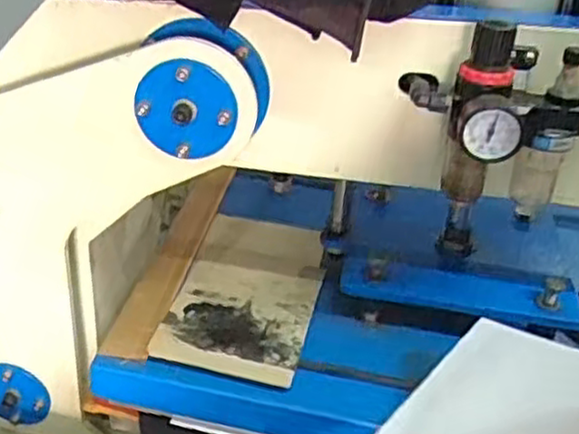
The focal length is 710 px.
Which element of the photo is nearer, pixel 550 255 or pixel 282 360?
pixel 282 360

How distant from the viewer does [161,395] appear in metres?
0.629

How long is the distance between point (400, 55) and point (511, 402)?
0.259m

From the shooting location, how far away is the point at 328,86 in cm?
57.0

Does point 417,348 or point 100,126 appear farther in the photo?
point 417,348

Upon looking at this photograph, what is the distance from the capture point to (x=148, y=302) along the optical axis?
703 mm

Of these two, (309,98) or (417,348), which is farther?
(417,348)

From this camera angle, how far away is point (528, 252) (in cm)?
78.7

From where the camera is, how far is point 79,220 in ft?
2.136

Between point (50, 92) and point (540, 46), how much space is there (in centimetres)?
37.4

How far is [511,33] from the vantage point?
0.487 meters

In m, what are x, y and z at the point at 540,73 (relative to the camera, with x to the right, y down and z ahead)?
(0.183, -0.106, 0.544)

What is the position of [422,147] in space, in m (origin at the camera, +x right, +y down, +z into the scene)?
(0.108, -0.058, 0.598)

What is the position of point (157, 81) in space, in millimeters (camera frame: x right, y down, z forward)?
(-103, -106, 540)

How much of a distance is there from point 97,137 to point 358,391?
31.0 centimetres

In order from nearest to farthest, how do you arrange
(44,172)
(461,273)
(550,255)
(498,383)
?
1. (498,383)
2. (44,172)
3. (461,273)
4. (550,255)

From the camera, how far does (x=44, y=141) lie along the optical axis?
1.936 ft

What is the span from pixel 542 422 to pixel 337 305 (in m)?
0.272

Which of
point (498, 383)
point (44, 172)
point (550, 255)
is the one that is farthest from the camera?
point (550, 255)

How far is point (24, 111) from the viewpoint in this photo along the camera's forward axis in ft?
1.871

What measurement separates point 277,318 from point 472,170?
25.3 cm

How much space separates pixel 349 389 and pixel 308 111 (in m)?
0.242

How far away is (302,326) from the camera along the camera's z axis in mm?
695
